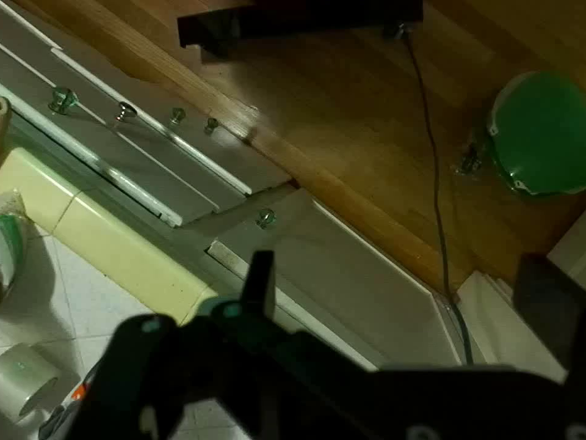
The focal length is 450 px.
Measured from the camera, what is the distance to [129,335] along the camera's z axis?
0.346 feet

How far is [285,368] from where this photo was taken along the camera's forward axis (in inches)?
3.45

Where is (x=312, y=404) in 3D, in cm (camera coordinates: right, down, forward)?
(0.4, 3.4, 8.2)

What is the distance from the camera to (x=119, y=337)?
0.105m

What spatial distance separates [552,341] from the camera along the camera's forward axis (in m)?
0.134

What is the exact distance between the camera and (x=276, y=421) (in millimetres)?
99

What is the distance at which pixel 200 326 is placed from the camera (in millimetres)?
116

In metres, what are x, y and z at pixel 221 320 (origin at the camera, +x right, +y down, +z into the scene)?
(-0.018, 0.025, 0.113)

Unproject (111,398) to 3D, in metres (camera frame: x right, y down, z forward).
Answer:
(-0.034, 0.034, 0.086)

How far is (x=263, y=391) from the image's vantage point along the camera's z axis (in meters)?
0.098

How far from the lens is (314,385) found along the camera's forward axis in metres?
0.083

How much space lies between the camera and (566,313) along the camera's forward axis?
12.6 centimetres
